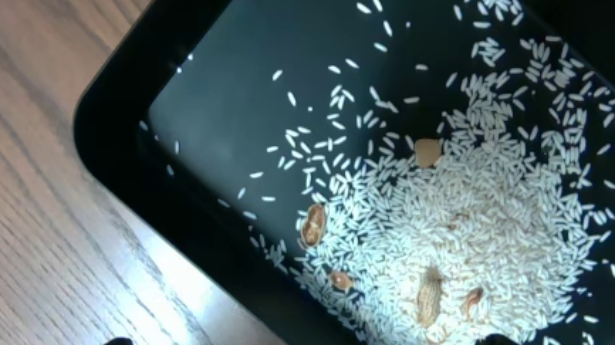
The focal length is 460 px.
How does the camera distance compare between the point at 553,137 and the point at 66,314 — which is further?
the point at 66,314

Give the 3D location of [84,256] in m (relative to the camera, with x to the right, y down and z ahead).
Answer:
(-0.118, 0.044, 0.240)

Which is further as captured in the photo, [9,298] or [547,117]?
[9,298]

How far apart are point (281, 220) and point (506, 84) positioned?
0.122 meters

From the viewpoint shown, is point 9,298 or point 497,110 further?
point 9,298

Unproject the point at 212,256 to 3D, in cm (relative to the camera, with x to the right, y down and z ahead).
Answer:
(-4.2, 3.7, 20.3)

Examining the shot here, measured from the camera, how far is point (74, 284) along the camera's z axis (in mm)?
242

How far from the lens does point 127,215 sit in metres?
0.236

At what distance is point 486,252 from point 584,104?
0.262 feet

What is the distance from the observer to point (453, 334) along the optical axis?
221 millimetres

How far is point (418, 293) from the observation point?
21.9cm

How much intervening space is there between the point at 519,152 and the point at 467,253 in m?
0.052

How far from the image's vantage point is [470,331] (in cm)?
21.9

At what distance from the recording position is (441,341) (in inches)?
8.79

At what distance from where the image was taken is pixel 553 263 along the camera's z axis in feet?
0.713

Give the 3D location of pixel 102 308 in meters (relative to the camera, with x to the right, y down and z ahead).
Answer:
(-0.110, 0.074, 0.243)

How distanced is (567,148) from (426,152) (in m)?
0.064

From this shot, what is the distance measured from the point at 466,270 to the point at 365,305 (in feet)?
0.169

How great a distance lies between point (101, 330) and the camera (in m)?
0.244

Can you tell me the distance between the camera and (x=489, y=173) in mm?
215

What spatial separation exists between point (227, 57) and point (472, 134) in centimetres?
11.9
